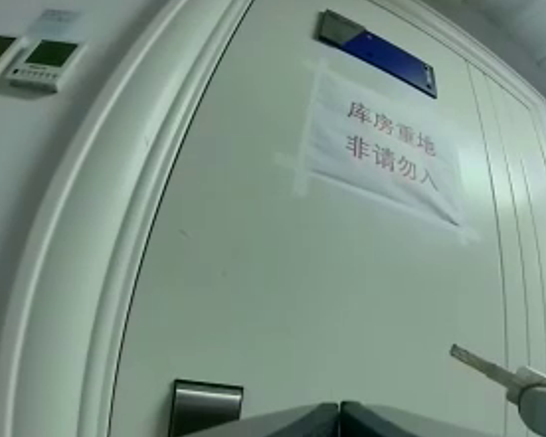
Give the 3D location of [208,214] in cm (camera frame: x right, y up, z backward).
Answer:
(-7.4, 0.5, -35.0)

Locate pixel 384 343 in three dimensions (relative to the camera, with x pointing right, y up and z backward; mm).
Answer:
(139, -158, -337)

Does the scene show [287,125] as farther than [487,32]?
No

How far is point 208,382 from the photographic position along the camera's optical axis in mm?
277

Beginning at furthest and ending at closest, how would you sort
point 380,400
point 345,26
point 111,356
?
point 345,26
point 380,400
point 111,356

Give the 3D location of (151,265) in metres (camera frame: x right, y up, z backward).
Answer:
(-0.130, -0.048, -0.312)

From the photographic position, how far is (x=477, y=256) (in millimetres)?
437

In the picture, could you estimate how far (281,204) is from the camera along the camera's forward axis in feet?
1.239

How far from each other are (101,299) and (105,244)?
5.5 centimetres

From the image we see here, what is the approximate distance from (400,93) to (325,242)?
368mm

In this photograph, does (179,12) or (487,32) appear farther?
(487,32)

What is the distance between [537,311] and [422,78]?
55.8cm

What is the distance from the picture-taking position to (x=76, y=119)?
0.333m

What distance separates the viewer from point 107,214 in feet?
1.004

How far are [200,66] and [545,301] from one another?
0.777 m

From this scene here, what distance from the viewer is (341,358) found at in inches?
12.51

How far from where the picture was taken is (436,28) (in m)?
0.707

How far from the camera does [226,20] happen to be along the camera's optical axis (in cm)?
47.9

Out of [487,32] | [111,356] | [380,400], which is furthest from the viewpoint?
[487,32]

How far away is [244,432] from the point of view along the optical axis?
0.254ft

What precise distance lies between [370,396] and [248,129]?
1.252ft

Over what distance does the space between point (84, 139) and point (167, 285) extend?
18.6 cm

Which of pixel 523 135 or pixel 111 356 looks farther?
pixel 523 135
